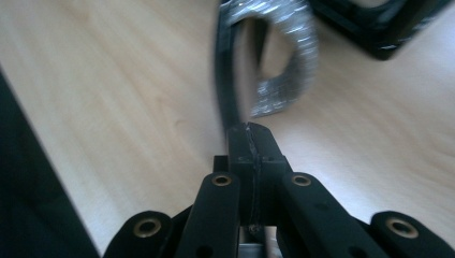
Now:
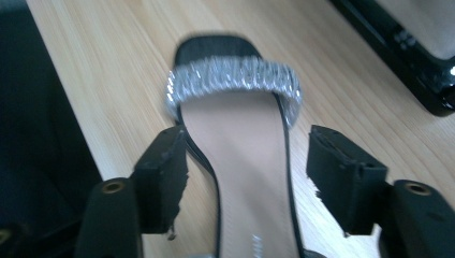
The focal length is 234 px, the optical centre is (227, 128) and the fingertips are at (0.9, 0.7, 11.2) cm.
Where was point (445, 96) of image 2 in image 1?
[380, 40]
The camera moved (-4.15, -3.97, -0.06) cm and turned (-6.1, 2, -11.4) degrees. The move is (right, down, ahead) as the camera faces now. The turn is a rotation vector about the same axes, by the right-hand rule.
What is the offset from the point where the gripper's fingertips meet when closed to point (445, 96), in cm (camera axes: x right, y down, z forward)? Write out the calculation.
In image 1: (380, 40)
Lens distortion: small
With the camera's turn undone = (380, 40) rotated by (6.1, -2, 11.4) degrees = (391, 45)
Shift in x = 391 - 445 = -54 px
Pixels from centre = 391 - 227 = 164 px
Depth = (focal length × move right - pixels from centre × move ahead) / shift = (234 × (-4.15) - 164 × (-0.06)) / (-54) = (-971.1 - (-9.84)) / (-54) = -961.26 / (-54) = 17.8 cm
Right of the camera ≈ 16.8 cm
Down from the camera ≈ -2.5 cm
Offset = (right, down, depth) - fingertips = (16.8, -2.5, 17.8) - (0.9, 0.7, 11.2) = (15.9, -3.2, 6.6) cm
Between the fingers? no
